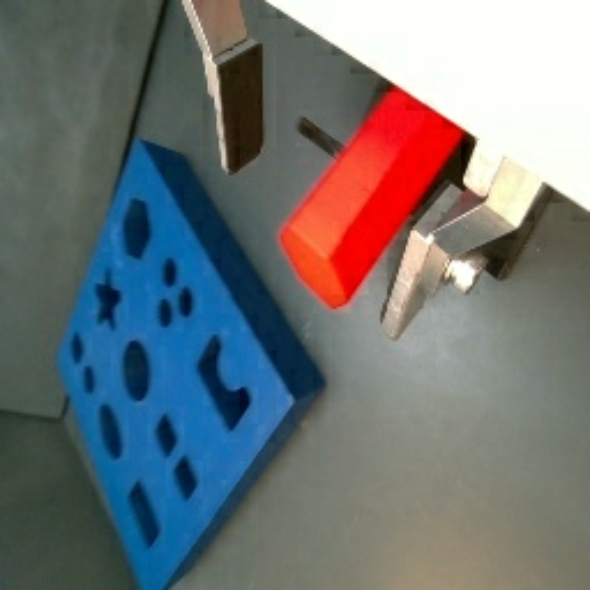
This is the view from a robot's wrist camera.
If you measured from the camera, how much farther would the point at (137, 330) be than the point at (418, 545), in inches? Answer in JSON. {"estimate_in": 3.3}
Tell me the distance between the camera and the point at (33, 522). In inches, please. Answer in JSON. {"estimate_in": 16.5}
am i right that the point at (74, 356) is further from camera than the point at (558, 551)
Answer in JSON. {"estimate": true}
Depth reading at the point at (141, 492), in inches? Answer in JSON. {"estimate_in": 13.9}
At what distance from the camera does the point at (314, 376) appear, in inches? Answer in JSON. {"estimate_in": 10.9}
